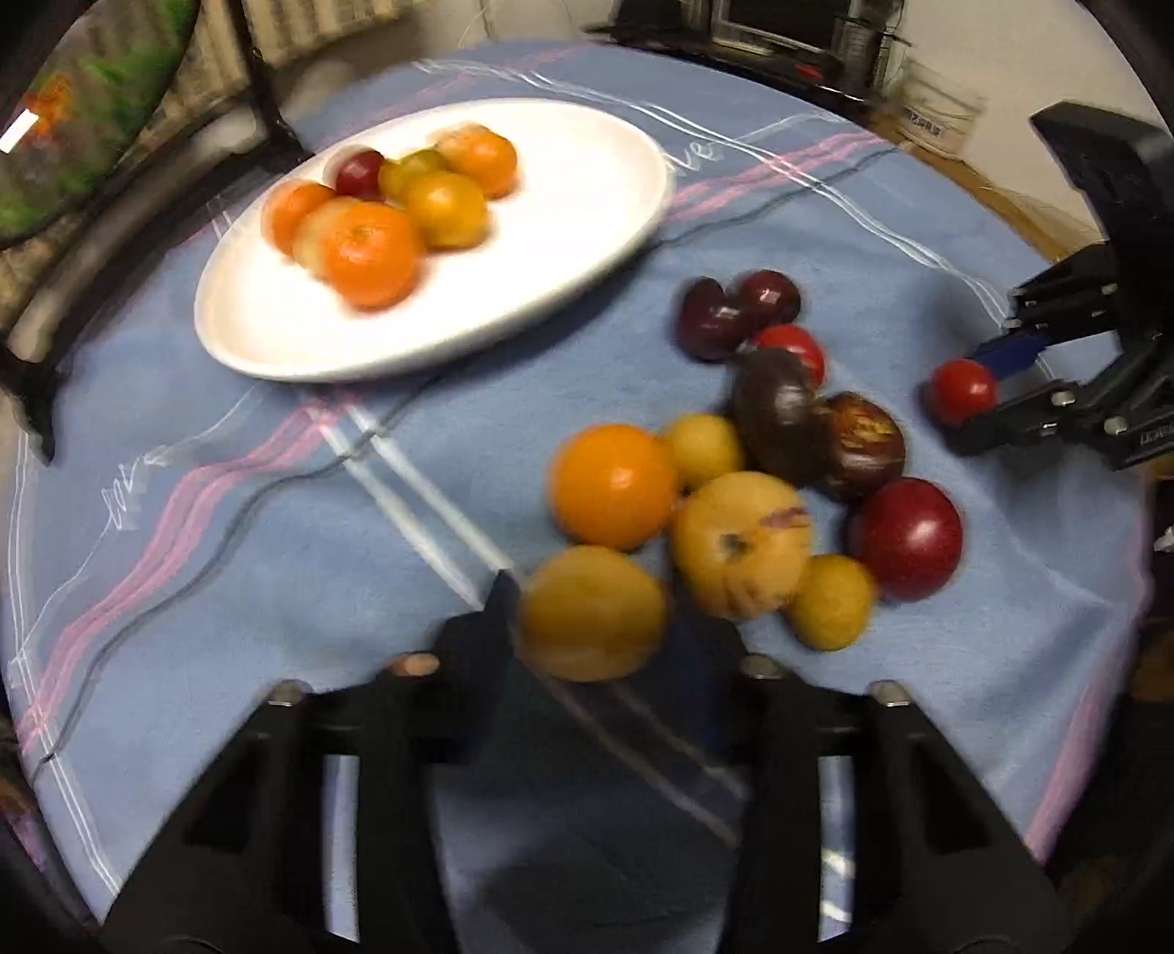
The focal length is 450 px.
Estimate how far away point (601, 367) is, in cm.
16.5
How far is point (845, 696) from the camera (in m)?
0.068
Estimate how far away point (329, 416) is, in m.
0.154
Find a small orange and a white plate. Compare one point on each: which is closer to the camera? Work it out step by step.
Small orange: at (613, 488), depth ≈ 11.4 cm
White plate: at (593, 194), depth ≈ 20.7 cm
Comparison: 11.4 < 20.7
Closer: small orange
